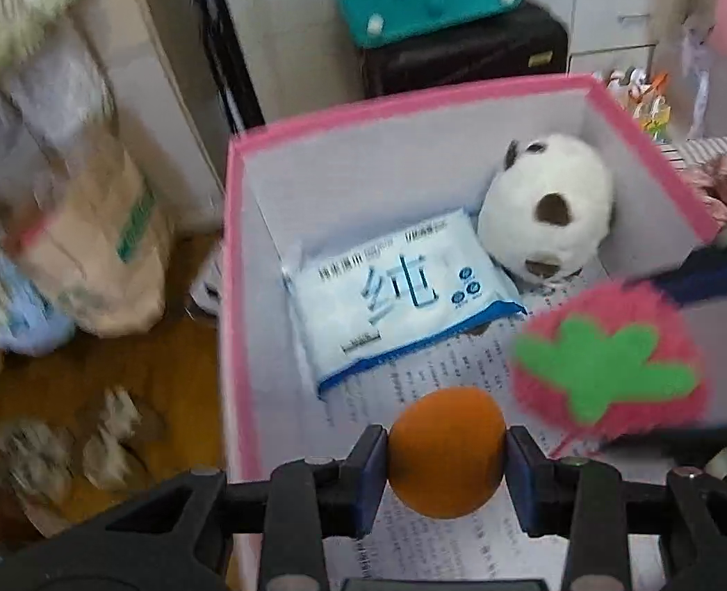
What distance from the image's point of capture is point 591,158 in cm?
24.7

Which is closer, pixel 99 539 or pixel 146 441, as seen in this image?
pixel 99 539

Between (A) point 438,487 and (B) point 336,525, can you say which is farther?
(A) point 438,487

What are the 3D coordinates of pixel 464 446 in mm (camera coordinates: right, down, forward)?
(29, 44, 143)

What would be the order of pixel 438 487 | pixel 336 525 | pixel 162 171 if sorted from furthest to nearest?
pixel 162 171 > pixel 438 487 > pixel 336 525

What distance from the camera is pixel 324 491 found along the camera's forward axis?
0.359 ft

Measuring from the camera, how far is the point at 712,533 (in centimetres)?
6.2

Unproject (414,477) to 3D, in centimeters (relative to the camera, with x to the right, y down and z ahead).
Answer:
(1.4, 5.3, 14.6)

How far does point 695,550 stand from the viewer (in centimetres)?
5.9

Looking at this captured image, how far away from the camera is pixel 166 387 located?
3.554ft

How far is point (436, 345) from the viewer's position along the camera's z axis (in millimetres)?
290

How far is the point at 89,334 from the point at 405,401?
1.19 m

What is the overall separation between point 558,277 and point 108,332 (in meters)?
0.94

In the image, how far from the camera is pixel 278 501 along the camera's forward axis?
9.2cm

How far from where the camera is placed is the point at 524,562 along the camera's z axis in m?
0.21

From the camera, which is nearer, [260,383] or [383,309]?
[260,383]

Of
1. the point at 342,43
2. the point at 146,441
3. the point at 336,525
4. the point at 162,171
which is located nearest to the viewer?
the point at 336,525

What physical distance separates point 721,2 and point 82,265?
1334 mm

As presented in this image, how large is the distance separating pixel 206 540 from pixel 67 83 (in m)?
1.04

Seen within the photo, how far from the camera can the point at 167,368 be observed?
111.1 cm

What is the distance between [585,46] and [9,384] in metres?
1.69

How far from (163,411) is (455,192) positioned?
37.31 inches

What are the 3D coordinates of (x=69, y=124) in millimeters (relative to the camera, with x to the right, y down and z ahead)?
(-599, -341, 878)
